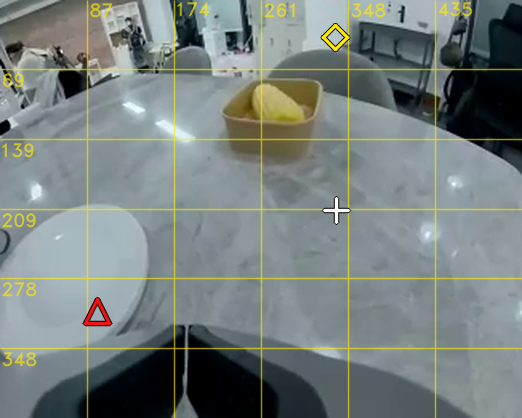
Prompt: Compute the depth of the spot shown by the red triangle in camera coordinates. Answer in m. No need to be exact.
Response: About 0.14 meters.

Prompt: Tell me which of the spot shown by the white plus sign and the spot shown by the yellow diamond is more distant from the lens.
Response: The spot shown by the yellow diamond is deeper.

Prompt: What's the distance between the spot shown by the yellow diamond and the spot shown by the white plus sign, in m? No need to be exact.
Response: They're about 2.84 meters apart.

